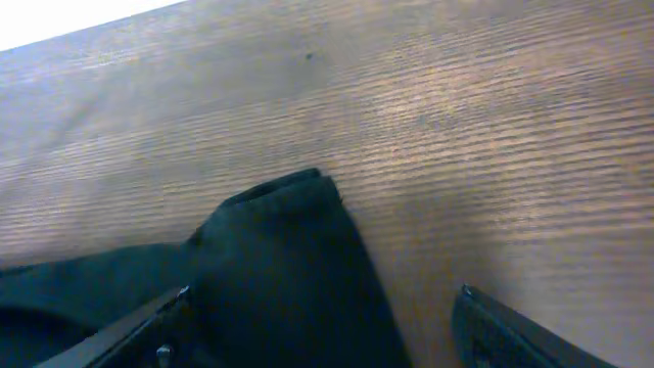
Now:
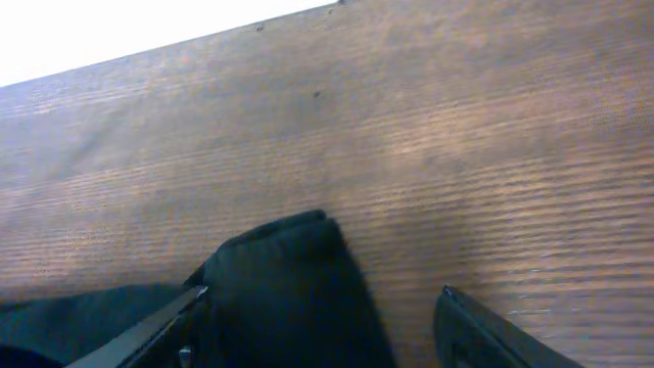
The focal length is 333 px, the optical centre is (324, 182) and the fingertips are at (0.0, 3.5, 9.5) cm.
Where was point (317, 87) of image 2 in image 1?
[309, 49]
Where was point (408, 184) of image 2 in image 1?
[401, 141]
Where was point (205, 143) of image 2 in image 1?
[199, 108]
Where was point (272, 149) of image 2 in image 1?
[266, 112]
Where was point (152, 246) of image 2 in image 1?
[151, 210]
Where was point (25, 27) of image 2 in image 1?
out of view
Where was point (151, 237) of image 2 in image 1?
[150, 201]
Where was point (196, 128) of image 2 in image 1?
[189, 93]
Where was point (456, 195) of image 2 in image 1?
[447, 151]
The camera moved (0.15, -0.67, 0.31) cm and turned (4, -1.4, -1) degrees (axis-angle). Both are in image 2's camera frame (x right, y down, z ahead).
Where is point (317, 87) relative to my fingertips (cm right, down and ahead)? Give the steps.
In image 1: (309, 49)
Lens distortion: small
Without the rotation = (309, 49) rotated by (-4, 1.4, 1) degrees = (319, 75)
Disparity in y = 75 - 87 = -12 px
Pixels from centre = 75 - 182 = -107 px
Depth = (focal length · move down - pixels from centre · move ahead) / disparity = (333 · (-0.67) - (-107) · 0.31) / (-12) = (-223.11 - (-33.17)) / (-12) = -189.94 / (-12) = 15.8 cm
Right of the camera = (x - centre x) · depth / focal length = (317 - 324) · 15.8 / 333 = -0.3 cm
Down from the camera = (y - centre y) · depth / focal length = (87 - 182) · 15.8 / 333 = -4.5 cm
Offset = (right, down, depth) - fingertips = (-0.3, -4.5, 15.8) - (0.0, 3.5, 9.5) = (-0.3, -8.0, 6.3) cm
Is that point where the fingertips would close? no
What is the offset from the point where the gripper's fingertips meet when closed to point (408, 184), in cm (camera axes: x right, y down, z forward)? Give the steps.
In image 1: (401, 141)
Lens distortion: small
Without the rotation = (401, 141) rotated by (-4, 1.4, 1) degrees = (410, 166)
Disparity in y = 166 - 184 = -18 px
Pixels from centre = 166 - 182 = -16 px
Depth = (focal length · move down - pixels from centre · move ahead) / disparity = (333 · (-0.67) - (-16) · 0.31) / (-18) = (-223.11 - (-4.96)) / (-18) = -218.15 / (-18) = 12.1 cm
Right of the camera = (x - centre x) · depth / focal length = (408 - 324) · 12.1 / 333 = 3.1 cm
Down from the camera = (y - centre y) · depth / focal length = (184 - 182) · 12.1 / 333 = 0.1 cm
Offset = (right, down, depth) - fingertips = (3.1, 0.1, 12.1) - (0.0, 3.5, 9.5) = (3.1, -3.4, 2.6) cm
Is that point where the fingertips would close? no
